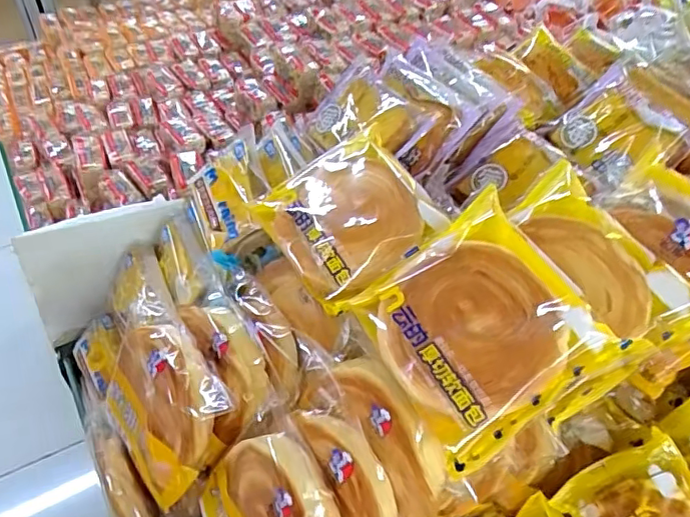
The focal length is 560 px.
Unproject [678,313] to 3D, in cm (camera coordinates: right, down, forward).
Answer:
(23.3, 3.9, 40.6)

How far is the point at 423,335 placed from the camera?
1.323ft

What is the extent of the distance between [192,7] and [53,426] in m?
1.33

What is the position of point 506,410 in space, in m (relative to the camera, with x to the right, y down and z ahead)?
(0.106, 0.101, 0.377)

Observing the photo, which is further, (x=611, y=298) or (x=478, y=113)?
(x=478, y=113)

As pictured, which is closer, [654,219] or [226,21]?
[654,219]

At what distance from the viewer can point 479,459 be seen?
1.240ft

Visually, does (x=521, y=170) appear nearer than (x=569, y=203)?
No

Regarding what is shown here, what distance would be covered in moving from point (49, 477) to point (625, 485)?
1.48m

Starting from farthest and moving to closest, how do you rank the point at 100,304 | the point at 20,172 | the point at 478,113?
the point at 20,172 → the point at 100,304 → the point at 478,113

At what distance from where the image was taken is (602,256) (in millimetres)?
435

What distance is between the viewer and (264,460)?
428 mm

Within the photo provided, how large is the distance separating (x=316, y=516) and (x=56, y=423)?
5.138 feet

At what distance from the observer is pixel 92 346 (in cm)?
59.6

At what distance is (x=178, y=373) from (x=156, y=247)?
0.19 metres

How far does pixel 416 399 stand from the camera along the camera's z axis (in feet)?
1.30

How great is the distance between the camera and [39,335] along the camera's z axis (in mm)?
1573

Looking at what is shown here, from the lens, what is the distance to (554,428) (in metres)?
0.42

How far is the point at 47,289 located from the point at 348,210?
0.34 meters

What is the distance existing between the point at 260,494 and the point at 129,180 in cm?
44.1

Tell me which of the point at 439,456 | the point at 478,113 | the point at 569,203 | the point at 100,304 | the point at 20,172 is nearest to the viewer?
the point at 439,456

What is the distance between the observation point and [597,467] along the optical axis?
422mm

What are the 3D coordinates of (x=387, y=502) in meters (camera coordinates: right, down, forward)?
(0.031, 0.184, 0.423)
